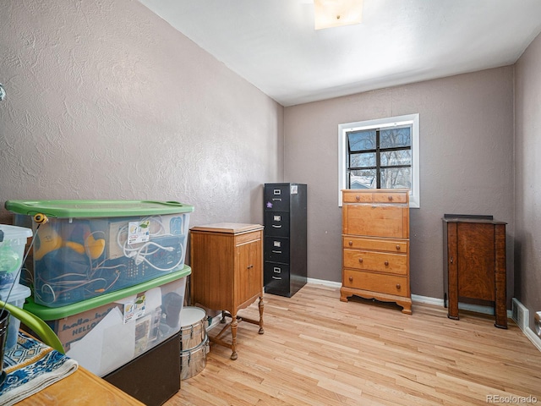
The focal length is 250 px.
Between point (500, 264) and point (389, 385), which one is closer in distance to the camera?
point (389, 385)

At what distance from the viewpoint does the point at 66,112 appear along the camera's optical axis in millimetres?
1402

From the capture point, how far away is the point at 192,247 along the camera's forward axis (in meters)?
2.11

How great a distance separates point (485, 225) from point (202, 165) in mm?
2768

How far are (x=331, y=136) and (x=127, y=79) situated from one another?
2595mm

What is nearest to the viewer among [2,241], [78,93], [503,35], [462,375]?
[2,241]

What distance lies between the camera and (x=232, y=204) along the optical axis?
2727mm

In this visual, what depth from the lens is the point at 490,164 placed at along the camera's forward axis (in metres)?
2.68

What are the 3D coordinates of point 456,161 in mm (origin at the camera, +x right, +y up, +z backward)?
(2130, 478, -2822)

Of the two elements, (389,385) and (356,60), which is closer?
(389,385)

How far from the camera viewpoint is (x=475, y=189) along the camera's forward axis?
9.02ft

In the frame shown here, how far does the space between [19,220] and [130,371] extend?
91cm

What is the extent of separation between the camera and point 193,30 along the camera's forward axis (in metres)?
2.06

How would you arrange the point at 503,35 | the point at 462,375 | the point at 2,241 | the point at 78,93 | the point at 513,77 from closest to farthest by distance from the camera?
the point at 2,241 → the point at 78,93 → the point at 462,375 → the point at 503,35 → the point at 513,77

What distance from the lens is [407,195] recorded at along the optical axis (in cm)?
268

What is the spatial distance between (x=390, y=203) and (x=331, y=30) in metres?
1.81

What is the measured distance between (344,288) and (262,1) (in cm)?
291

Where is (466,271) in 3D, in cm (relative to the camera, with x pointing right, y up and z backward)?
(193, -68, -244)

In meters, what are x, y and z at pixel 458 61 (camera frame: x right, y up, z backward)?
(1.92, 1.45, -2.53)

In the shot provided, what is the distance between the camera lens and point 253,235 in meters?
2.17

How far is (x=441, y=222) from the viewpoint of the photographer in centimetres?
290

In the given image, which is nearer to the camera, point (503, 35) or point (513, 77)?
point (503, 35)

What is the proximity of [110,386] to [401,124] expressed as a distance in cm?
359
